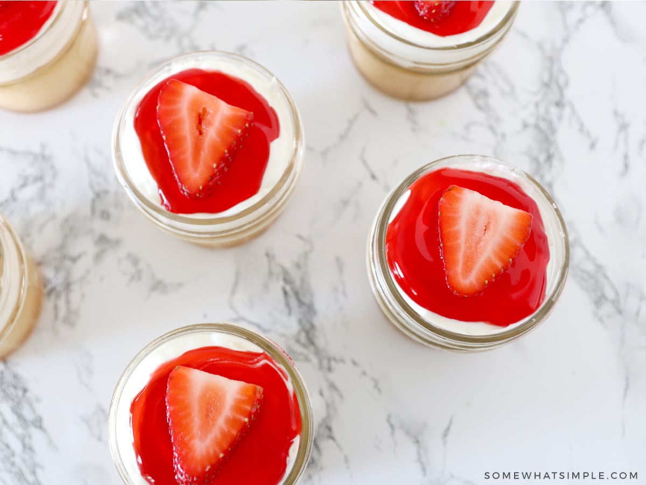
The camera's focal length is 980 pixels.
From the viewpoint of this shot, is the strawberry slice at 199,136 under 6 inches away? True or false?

false

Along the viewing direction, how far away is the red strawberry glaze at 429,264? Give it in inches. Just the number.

13.0

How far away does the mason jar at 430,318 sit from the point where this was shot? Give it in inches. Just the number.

12.9

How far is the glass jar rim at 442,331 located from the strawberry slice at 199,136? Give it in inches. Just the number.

4.1

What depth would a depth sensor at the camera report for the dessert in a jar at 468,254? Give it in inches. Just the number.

12.8

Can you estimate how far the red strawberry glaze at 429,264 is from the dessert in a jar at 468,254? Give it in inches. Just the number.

0.5

